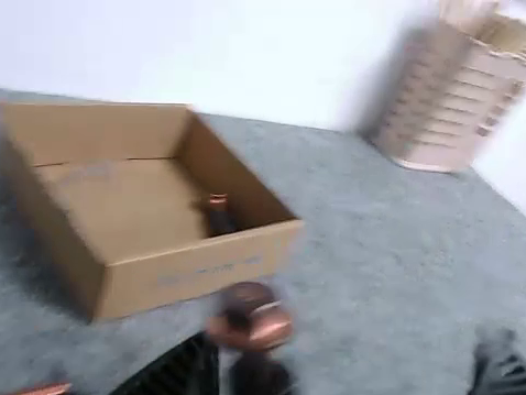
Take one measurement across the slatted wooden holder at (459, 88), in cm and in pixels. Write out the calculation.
Physical span ≈ 13.4 cm
Opposite edges: (414, 60), (500, 120)
Span in the image = √((500 − 414)² + (120 − 60)²) = 105 px
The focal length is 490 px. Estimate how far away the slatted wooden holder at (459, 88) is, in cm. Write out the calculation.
Distance = focal length × physical span ÷ span in the image = 490 × 13.4 ÷ 105 = 62.5 cm
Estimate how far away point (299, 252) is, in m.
0.386
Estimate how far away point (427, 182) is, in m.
0.589
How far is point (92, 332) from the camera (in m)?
0.265
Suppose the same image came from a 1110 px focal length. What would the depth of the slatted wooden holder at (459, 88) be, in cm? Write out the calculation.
Distance = focal length × physical span ÷ span in the image = 1110 × 13.4 ÷ 105 = 141.7 cm
